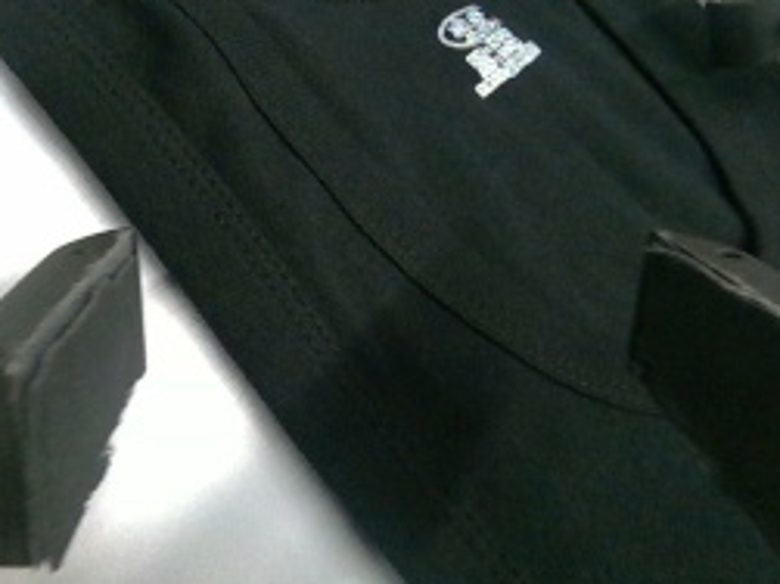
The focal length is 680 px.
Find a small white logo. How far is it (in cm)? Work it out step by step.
Location: (489, 48)
Edges: (463, 10), (512, 75)
Size in pixels = sqrt((512 - 463)^2 + (75 - 10)^2) = 81 px
True size: about 2.2 cm
Depth = focal length * true size / size in pixels = 680 * 2.2 / 81 = 18.5 cm
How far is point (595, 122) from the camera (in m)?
0.17
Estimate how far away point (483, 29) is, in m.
0.18
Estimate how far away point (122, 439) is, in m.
0.10
